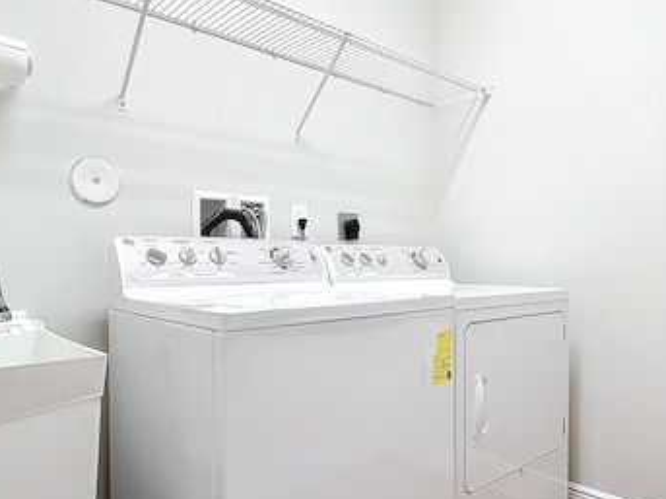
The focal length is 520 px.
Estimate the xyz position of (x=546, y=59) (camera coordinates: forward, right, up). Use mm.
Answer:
(2100, 873, 772)

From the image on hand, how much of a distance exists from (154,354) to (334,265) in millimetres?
702

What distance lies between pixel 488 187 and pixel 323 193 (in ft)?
2.54

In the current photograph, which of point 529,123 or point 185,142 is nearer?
point 185,142

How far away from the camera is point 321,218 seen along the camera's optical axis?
2.04m

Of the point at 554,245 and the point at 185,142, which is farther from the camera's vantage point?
the point at 554,245

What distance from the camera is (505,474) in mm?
1561

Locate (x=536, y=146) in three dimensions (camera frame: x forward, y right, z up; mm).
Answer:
(2127, 847, 424)

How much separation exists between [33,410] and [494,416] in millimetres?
1192

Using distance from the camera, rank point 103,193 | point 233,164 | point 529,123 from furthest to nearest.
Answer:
point 529,123 > point 233,164 > point 103,193

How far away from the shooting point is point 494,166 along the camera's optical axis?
228cm

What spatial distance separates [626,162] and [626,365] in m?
0.74

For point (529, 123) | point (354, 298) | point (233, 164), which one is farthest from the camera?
point (529, 123)

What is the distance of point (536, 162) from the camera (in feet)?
6.97

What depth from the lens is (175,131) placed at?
5.50 feet

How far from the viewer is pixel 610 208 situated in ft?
6.19

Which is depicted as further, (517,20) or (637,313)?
(517,20)

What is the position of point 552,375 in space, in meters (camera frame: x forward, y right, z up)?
(1.77, 0.77, -0.44)

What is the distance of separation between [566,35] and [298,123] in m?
1.11

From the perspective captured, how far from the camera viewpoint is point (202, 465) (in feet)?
3.33

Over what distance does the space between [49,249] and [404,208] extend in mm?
1488

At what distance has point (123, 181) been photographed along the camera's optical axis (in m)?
1.56

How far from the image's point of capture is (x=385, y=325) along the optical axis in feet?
3.97
